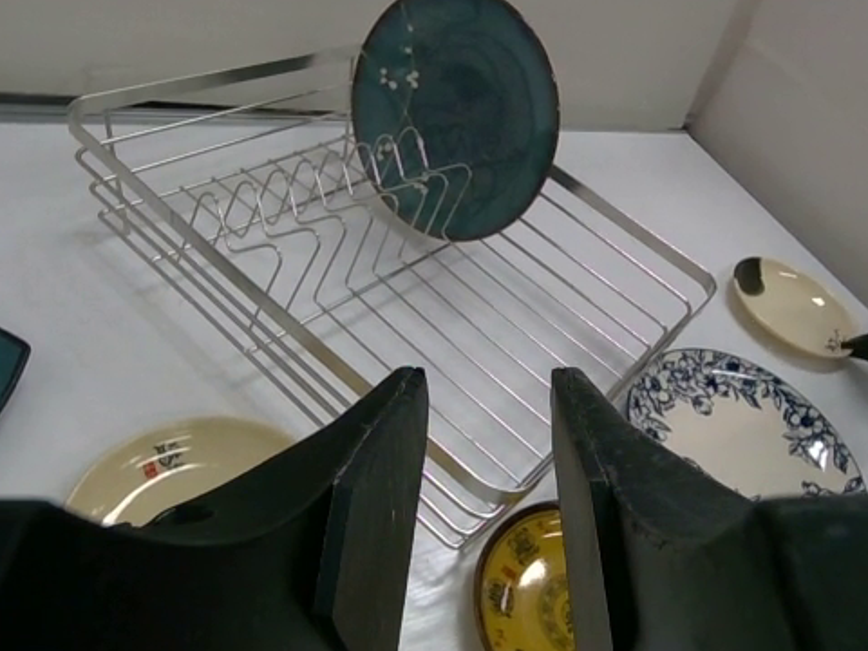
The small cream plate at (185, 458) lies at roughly 43.1 cm from the camera.
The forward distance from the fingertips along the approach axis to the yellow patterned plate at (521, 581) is 6.3 cm.
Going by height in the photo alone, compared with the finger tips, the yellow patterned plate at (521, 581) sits lower.
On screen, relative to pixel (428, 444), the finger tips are higher.
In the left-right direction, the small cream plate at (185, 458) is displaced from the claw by 19.5 cm to the left.
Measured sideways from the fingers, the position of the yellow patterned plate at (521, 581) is 1.2 cm to the right.
